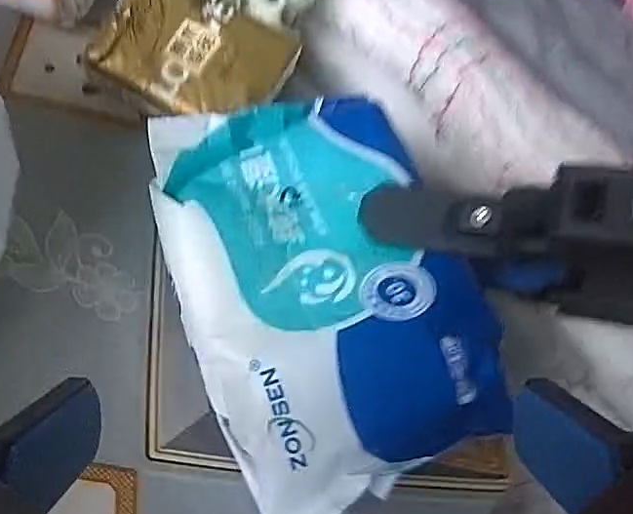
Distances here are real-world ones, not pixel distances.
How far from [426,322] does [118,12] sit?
17.1 cm

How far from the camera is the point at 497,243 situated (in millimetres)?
209

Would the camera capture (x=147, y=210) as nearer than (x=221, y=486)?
No

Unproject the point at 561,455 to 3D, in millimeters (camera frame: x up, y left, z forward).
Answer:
(-34, -42, 116)

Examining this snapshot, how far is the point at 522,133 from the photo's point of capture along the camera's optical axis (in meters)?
0.318

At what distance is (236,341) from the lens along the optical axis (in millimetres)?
218

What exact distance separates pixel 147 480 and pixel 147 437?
0.049 ft

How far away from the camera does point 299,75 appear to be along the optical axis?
340 mm

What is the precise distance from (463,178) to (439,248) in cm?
11.9

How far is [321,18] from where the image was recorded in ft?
1.127

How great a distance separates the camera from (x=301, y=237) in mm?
229

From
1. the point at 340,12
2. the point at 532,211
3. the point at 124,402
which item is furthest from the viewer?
the point at 340,12

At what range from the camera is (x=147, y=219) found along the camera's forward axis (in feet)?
0.860

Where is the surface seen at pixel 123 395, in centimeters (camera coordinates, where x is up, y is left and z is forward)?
(-4.6, 6.4, 23.3)

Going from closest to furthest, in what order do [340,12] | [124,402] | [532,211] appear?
[532,211]
[124,402]
[340,12]

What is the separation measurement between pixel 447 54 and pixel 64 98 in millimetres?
170

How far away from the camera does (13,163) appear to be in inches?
6.99

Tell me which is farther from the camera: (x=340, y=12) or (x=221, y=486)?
(x=340, y=12)

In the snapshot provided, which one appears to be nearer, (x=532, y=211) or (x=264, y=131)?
(x=532, y=211)

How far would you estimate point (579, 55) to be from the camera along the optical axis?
1.355ft

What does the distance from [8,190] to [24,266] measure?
2.91 inches

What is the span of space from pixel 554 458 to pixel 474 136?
8.75 inches

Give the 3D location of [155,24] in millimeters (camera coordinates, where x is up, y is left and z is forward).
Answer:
(92, 64, 274)
